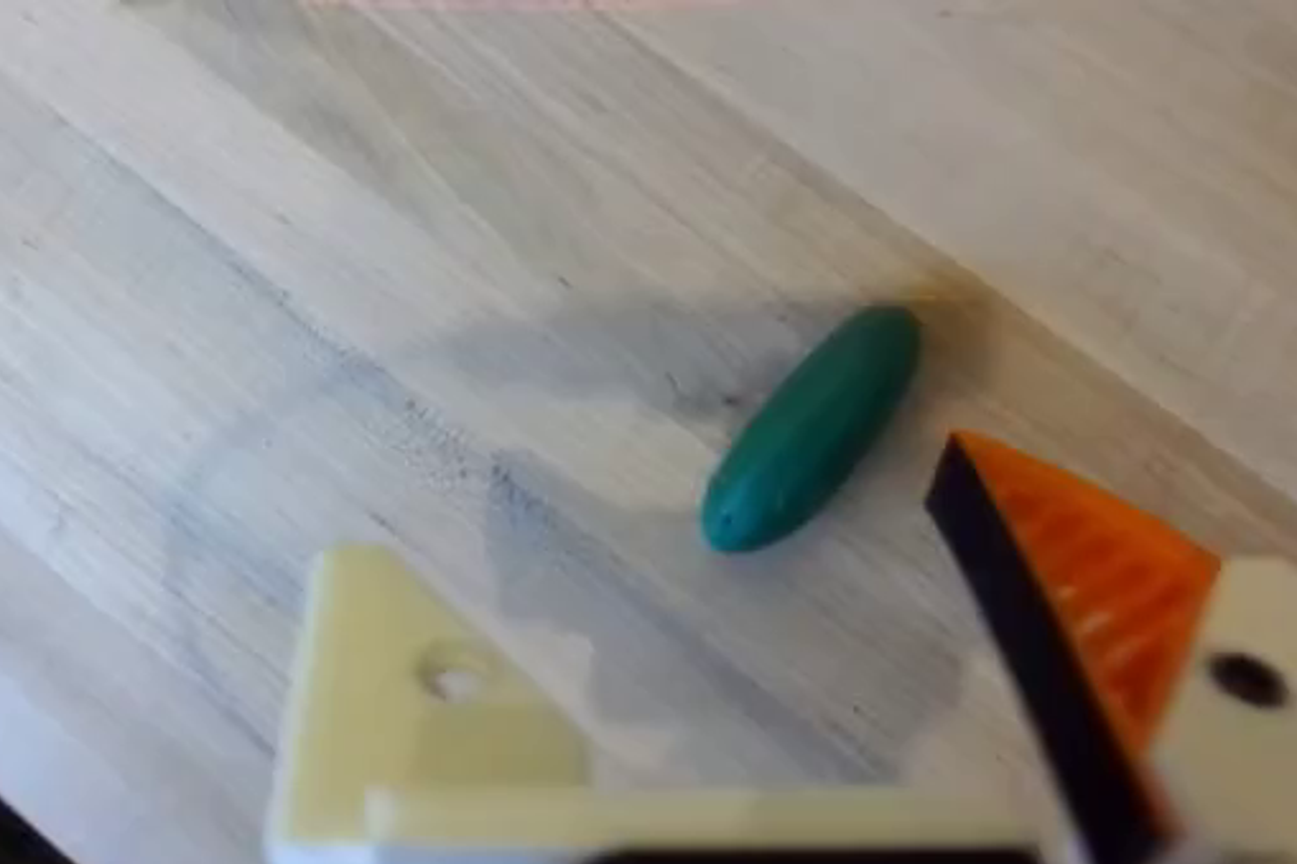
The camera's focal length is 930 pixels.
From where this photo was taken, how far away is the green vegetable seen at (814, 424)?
Approx. 0.273 m.
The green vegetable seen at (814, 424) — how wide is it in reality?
Approx. 0.033 m.
